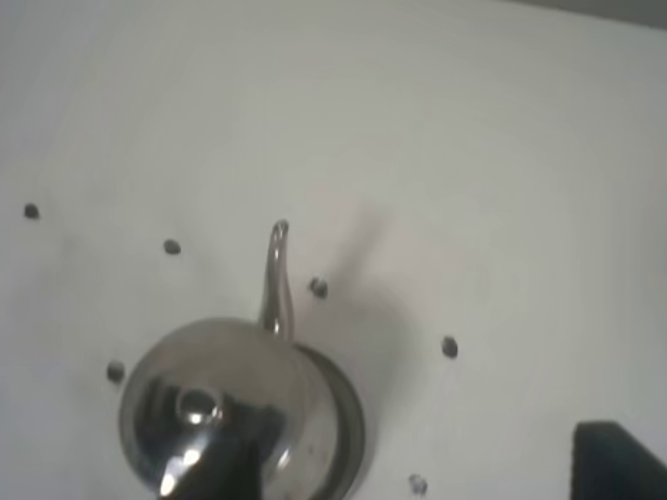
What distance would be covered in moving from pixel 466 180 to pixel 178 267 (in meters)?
0.16

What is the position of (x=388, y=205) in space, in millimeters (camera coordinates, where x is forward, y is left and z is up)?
(459, -29, 24)

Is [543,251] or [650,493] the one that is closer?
[650,493]

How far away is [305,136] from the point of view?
1.583 feet

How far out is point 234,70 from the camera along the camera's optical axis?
50.6 centimetres

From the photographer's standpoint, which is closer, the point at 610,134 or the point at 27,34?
the point at 610,134

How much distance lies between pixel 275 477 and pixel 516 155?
8.61 inches

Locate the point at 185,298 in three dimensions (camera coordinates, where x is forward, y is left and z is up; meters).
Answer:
(0.459, 0.077, -0.025)

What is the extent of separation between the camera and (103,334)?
1.507 ft

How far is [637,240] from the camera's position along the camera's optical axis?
43.0cm

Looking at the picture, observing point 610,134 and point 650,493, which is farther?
point 610,134

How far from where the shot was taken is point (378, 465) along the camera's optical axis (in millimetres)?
412

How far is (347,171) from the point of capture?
47.0 centimetres

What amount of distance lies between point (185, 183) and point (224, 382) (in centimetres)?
18.0

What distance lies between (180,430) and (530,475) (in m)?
0.17

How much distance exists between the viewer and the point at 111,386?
448mm

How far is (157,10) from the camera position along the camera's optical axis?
532 mm

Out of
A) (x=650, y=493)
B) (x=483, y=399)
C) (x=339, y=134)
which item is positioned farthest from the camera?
(x=339, y=134)

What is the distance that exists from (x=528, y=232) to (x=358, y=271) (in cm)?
8.9

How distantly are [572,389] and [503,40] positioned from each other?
0.20 meters

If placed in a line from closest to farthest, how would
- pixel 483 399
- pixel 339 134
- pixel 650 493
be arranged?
pixel 650 493
pixel 483 399
pixel 339 134

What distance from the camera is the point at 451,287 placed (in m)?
0.44

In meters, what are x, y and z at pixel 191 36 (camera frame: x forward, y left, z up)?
(0.520, 0.083, 0.126)
